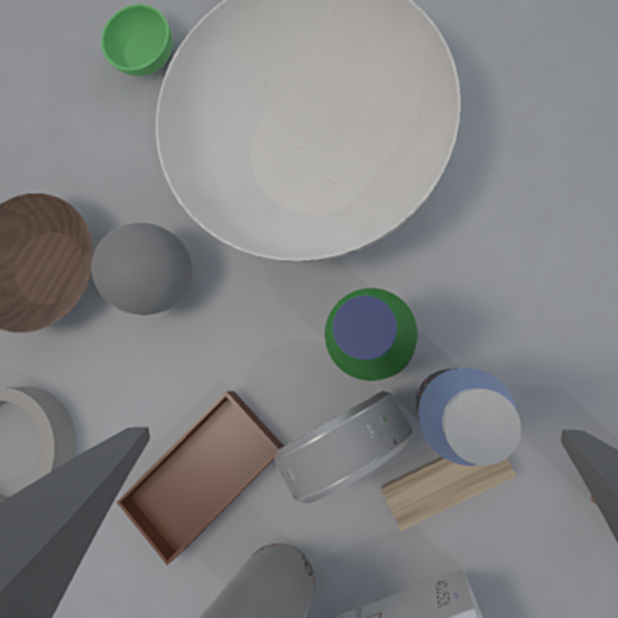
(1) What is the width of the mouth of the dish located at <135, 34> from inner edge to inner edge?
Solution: About 5 cm.
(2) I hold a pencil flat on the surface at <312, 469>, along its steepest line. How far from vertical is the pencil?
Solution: About 69 deg.
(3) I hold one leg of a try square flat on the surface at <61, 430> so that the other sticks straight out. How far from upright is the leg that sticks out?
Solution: About 90 deg.
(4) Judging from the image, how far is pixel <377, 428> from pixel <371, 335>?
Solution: About 7 cm.
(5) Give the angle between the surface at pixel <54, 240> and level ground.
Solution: About 0 deg.
